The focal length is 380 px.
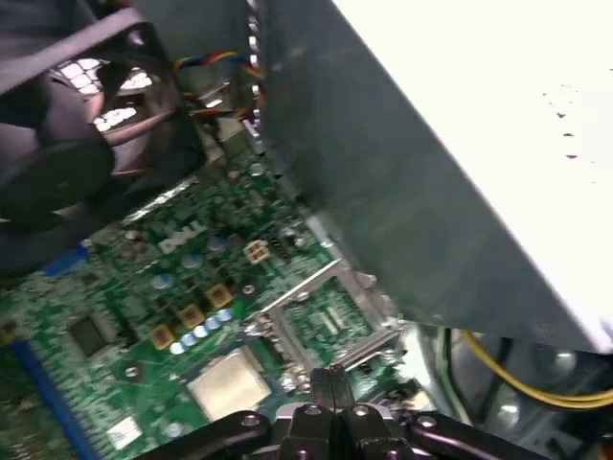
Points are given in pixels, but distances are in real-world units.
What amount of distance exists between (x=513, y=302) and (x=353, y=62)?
0.076 m

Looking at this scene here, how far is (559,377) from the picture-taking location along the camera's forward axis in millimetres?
237

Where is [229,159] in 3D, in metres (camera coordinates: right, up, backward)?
(-0.046, 0.045, -0.225)

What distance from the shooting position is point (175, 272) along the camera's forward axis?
0.698 feet

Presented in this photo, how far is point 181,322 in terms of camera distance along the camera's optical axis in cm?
20.7

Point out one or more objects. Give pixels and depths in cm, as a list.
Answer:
- black fan (66,144): 10.8 cm
- grey case wall (411,211): 12.1 cm
- pale square (230,384): 20.1 cm

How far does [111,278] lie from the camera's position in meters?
0.208

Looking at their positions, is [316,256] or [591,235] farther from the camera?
[316,256]

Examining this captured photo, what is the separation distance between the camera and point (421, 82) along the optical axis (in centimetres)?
8.8

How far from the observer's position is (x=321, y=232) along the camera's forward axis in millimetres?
231

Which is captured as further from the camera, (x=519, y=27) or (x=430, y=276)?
(x=430, y=276)

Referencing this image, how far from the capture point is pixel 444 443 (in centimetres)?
9.4

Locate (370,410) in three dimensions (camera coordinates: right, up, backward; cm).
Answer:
(1.8, -5.1, -10.9)

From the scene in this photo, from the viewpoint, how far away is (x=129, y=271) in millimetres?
210

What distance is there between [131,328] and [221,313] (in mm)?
50

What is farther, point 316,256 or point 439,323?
point 316,256

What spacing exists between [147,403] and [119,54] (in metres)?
0.178

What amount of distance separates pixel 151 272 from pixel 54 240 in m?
0.063
